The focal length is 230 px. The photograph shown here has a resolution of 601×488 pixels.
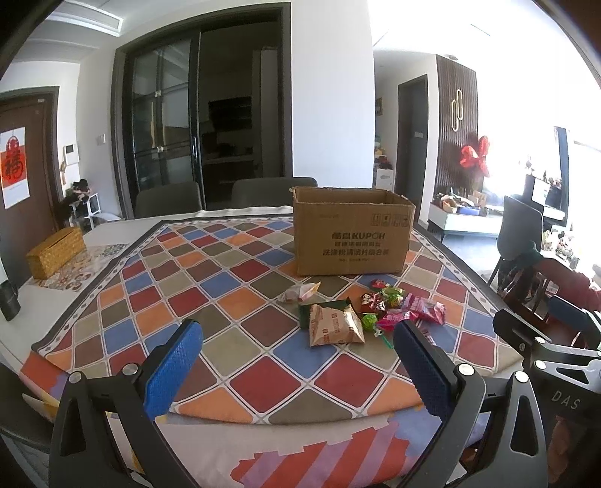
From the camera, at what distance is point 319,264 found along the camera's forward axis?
0.447 meters

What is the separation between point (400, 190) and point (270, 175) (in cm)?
262.9

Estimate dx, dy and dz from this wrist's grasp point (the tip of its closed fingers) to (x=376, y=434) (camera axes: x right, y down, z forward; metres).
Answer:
(0.085, 0.156, 0.050)

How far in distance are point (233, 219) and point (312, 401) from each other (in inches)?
27.03

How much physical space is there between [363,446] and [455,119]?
3.058 m

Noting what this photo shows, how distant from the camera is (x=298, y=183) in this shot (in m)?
0.943

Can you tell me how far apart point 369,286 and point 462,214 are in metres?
2.419

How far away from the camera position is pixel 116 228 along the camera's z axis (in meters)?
0.799

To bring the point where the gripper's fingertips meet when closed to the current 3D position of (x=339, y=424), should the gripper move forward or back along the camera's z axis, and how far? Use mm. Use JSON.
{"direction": "forward", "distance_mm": 67}

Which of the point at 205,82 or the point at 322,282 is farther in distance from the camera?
the point at 205,82

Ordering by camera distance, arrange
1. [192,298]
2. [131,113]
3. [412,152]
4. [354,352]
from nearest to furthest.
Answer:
[354,352], [192,298], [131,113], [412,152]

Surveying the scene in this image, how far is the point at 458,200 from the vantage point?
209.6 cm

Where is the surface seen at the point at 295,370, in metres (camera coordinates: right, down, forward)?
(-0.002, 0.147, 0.271)

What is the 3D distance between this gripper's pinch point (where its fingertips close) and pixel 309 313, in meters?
0.235

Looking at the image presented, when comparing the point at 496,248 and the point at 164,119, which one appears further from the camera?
the point at 496,248

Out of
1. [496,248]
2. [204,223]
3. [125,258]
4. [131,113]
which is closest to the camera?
[125,258]

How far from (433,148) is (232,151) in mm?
2682

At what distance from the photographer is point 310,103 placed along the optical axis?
1.341m

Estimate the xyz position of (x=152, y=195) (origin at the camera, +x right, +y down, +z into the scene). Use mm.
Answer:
(-721, -299, 960)

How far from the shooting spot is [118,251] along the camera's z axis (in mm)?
591

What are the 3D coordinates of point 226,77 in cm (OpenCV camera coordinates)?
(-63.3, -158.0, 153.4)

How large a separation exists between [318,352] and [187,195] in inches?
38.69

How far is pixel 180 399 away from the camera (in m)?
0.215

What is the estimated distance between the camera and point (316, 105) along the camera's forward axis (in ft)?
4.422

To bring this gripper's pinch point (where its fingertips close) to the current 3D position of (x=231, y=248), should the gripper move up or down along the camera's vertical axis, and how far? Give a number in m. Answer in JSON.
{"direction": "up", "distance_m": 0.053}

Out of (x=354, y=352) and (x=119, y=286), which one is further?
(x=119, y=286)

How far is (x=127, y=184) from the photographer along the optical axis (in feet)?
5.254
